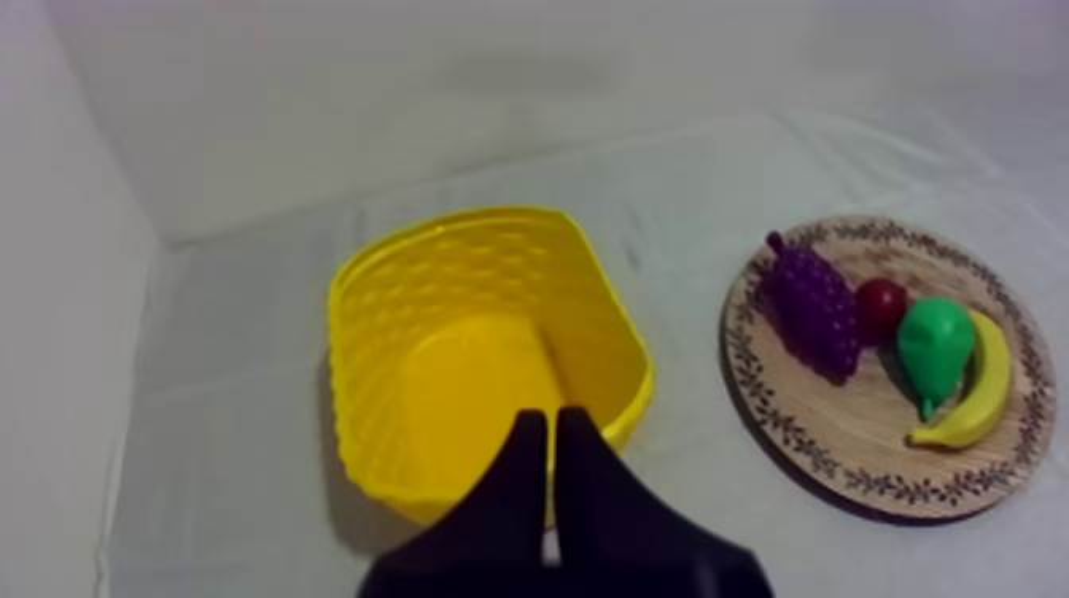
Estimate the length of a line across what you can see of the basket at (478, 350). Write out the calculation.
Actual size ≈ 19.6 cm
Opposite edges: (332, 408), (619, 299)
Apparent size = sqrt((619 - 332)^2 + (408 - 299)^2) = 307 px
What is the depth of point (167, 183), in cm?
61.8
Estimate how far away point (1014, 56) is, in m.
0.744
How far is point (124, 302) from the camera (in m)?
0.560
